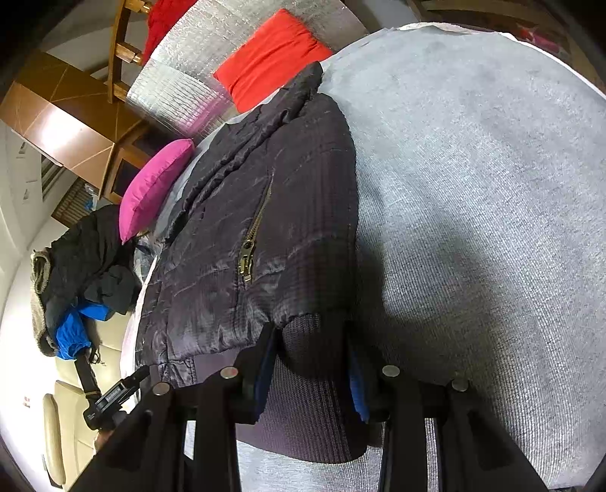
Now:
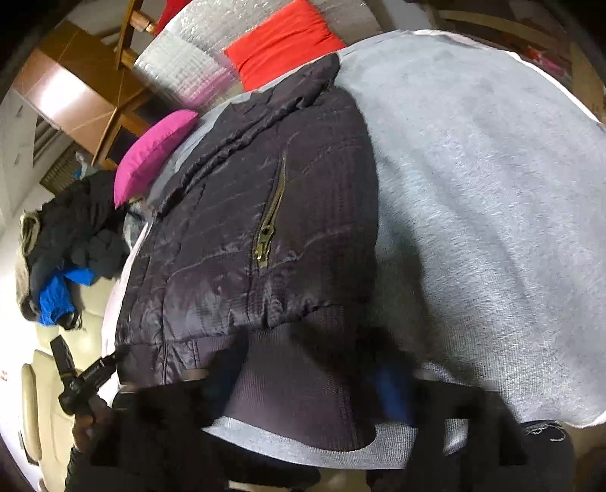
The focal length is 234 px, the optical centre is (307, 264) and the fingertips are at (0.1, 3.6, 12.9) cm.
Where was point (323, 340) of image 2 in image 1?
[302, 350]
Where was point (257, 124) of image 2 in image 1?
[248, 143]
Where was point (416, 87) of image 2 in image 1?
[406, 88]
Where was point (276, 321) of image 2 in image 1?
[260, 334]
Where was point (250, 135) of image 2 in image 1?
[242, 155]
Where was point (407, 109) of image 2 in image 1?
[397, 113]
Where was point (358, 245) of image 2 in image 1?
[333, 251]
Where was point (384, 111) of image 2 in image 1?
[372, 118]
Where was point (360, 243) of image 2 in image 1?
[335, 249]
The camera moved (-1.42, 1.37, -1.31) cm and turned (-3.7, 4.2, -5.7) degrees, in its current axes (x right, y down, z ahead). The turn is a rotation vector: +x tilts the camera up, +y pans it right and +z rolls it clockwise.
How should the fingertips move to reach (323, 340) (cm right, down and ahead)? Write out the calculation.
Match in image 1: (302, 350)
Lens distortion: too large to triangulate
Depth by eye ≈ 9.7 cm
Right of the camera = (x - centre x) × depth / focal length = (323 - 307) × 9.7 / 234 = 0.7 cm
Down from the camera = (y - centre y) × depth / focal length = (340 - 264) × 9.7 / 234 = 3.2 cm
Offset = (right, down, depth) - fingertips = (0.7, 3.2, 9.7) - (0.1, 3.6, 12.9) = (0.6, -0.4, -3.2) cm
Would the fingertips close on that exact spot? maybe
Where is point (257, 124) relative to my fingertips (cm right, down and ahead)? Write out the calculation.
Match in image 1: (248, 143)
Lens distortion: too large to triangulate
Depth by eye ≈ 26.6 cm
Right of the camera ≈ -6.6 cm
Down from the camera ≈ -18.7 cm
Offset = (right, down, depth) - fingertips = (-6.6, -18.7, 26.6) - (0.1, 3.6, 12.9) = (-6.7, -22.3, 13.7) cm
Would the fingertips close on that exact spot? no
